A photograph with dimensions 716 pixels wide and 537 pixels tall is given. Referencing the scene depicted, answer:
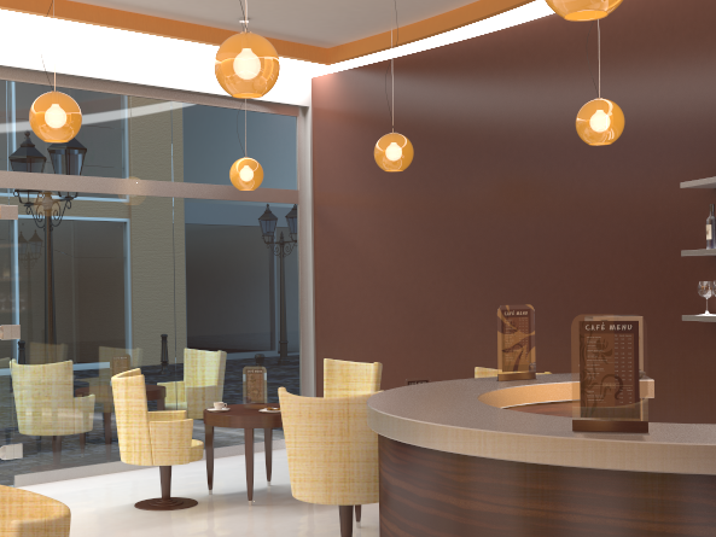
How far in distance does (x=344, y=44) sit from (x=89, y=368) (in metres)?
3.96

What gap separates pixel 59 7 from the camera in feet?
28.3

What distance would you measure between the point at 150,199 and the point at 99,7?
180 cm

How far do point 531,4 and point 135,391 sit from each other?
4.38 m

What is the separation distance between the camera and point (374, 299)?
1042 cm

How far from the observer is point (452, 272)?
9.66 m

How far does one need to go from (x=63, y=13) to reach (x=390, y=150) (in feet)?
9.75

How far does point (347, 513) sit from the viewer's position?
652 cm

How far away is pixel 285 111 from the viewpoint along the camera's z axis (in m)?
10.9

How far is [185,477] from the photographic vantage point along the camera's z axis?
9211mm

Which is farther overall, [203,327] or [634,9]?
[203,327]

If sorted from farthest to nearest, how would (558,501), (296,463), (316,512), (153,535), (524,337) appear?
(316,512) → (153,535) → (296,463) → (524,337) → (558,501)

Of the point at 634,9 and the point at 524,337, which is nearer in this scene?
the point at 524,337

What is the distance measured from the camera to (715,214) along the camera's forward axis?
7174mm

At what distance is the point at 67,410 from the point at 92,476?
639 millimetres

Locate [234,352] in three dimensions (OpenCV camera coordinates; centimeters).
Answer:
(-121, 83, 1043)

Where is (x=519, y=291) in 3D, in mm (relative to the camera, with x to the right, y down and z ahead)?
(1352, 194, 9022)

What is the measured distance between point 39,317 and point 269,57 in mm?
5007

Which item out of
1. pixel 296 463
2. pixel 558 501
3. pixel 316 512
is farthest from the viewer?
pixel 316 512

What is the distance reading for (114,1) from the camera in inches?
345

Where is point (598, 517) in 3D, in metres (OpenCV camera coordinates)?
(0.82, 0.85, 3.66)

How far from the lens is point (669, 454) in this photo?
3514 mm

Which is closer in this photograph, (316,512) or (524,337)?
(524,337)
